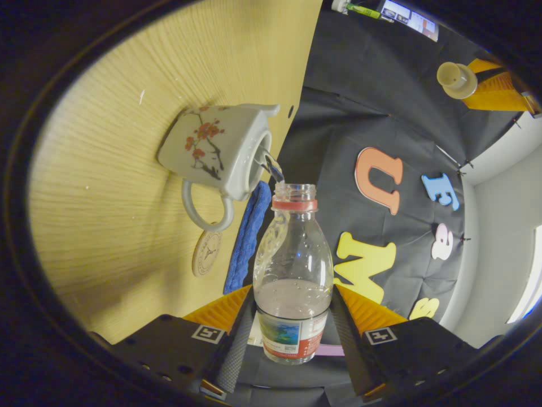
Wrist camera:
pixel (374, 95) further than 50 centimeters from cam Answer: Yes.
Give me the depth of the teapot located at (216, 150). [cm] Tell me briefly. Answer: Around 8.6 centimeters.
Please identify which of pixel (306, 81) and pixel (401, 255) is nearest the camera. Answer in a sentence. Answer: Pixel (401, 255) is closer to the camera.
What's the depth to pixel (291, 335) in cm? Tell me briefly. Answer: Close to 10.1 centimeters.
which is nearer, pixel (389, 86) or pixel (302, 237)
Answer in a sentence. Answer: The closer one is pixel (302, 237).
How far off is pixel (310, 128) from whoever took this picture in cm? Answer in a sentence. Answer: It's 83.2 centimeters away.
